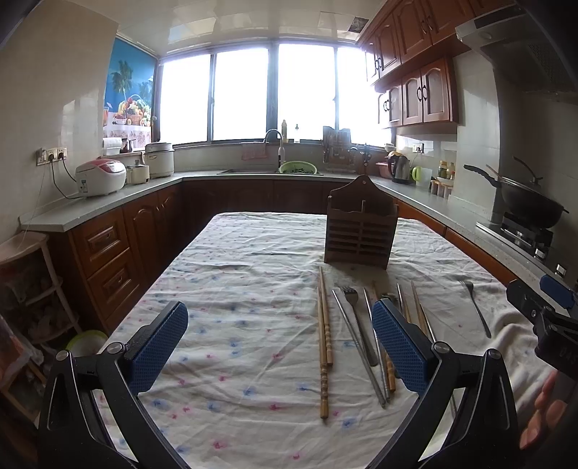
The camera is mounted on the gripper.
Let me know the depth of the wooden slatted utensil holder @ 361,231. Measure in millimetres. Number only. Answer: 430
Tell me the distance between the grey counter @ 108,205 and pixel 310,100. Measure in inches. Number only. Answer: 81.9
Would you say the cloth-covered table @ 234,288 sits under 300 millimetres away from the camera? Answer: no
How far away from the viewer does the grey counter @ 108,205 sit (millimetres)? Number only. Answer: 826
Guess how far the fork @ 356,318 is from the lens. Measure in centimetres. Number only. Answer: 30.3
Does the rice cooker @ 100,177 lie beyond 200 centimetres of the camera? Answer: no
